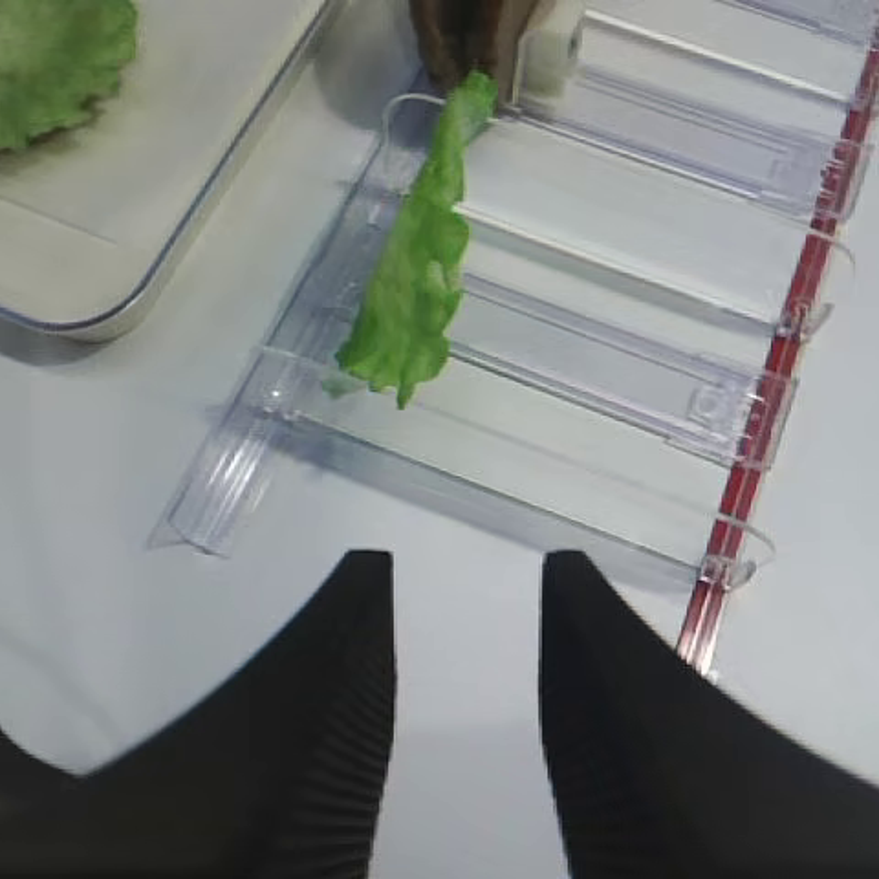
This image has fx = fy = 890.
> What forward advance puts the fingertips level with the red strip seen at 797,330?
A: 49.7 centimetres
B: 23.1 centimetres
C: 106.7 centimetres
B
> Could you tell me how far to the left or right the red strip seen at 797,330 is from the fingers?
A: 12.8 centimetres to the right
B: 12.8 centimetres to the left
A
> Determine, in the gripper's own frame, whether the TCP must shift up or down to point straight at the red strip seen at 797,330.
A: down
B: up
A
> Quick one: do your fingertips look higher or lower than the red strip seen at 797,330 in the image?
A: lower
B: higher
A
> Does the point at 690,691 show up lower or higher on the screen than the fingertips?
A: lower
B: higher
A
